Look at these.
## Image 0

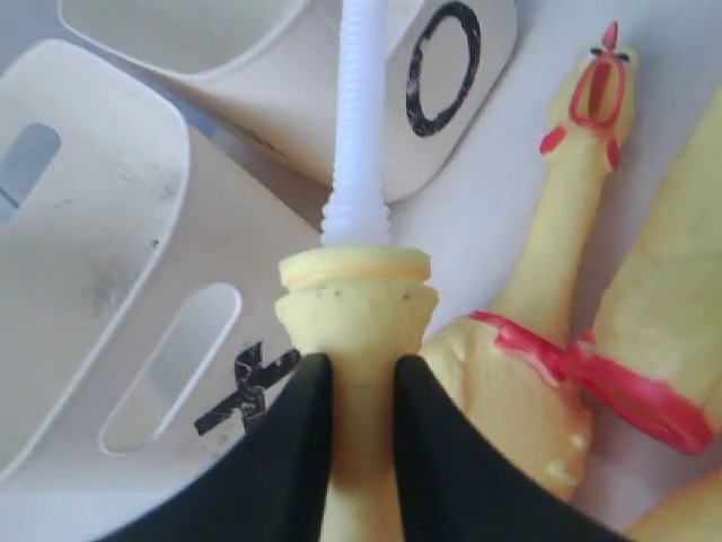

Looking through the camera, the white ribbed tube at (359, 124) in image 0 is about 117 millimeters away.
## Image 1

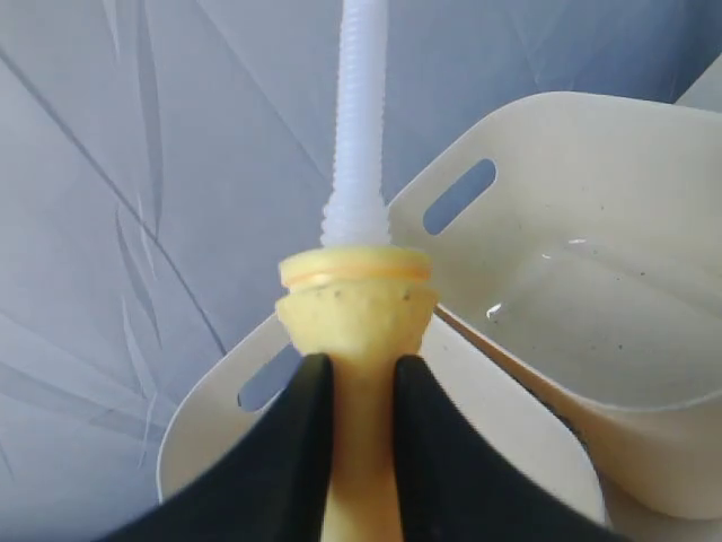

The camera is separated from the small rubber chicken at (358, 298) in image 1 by 106 millimeters.
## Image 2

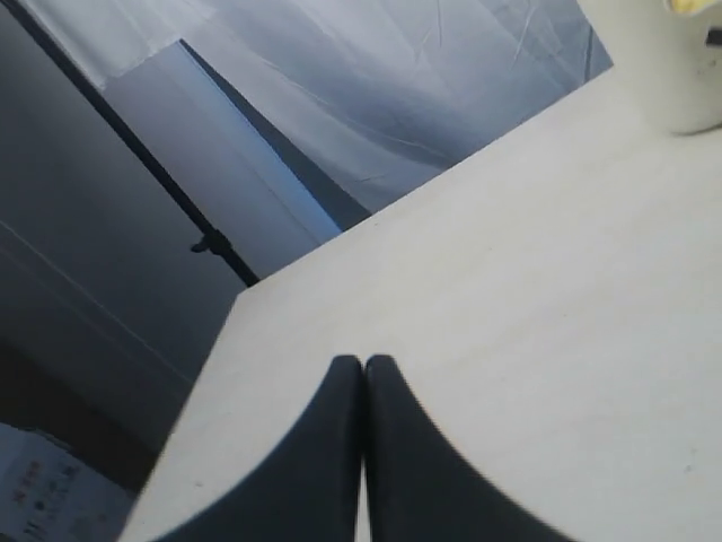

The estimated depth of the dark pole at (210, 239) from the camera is 856 millimeters.
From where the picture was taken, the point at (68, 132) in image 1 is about 387 millimeters away.
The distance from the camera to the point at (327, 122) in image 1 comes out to 494 millimeters.
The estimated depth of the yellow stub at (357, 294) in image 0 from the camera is 107 millimeters.
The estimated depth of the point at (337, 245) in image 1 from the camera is 112 millimeters.
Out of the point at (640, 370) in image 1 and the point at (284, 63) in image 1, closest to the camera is the point at (640, 370) in image 1.
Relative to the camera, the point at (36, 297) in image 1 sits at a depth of 422 millimeters.
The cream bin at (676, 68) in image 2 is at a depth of 404 millimeters.
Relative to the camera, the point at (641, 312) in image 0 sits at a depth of 172 millimeters.
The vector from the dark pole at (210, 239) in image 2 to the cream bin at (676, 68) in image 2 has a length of 654 millimeters.
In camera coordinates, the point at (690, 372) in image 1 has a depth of 363 millimeters.
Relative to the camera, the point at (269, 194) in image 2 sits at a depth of 1081 millimeters.
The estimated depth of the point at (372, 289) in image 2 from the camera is 569 millimeters.
